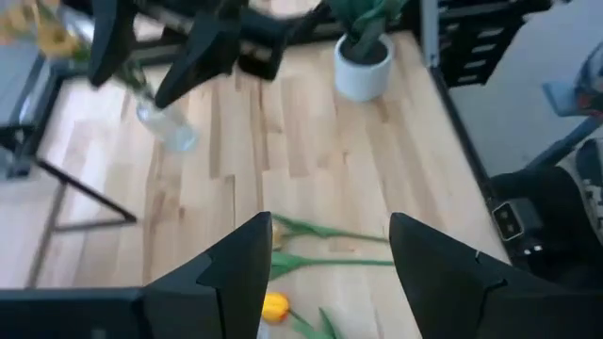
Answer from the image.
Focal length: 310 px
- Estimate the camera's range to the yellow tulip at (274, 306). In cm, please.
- 38.6 cm
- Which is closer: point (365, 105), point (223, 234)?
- point (223, 234)
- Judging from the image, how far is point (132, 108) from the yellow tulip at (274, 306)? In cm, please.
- 48.0 cm
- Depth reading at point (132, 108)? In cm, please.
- 60.5 cm
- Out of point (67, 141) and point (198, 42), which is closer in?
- point (198, 42)
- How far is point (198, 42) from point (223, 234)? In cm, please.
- 30.1 cm
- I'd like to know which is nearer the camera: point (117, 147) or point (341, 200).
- point (341, 200)
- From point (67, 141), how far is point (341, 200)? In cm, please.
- 52.6 cm
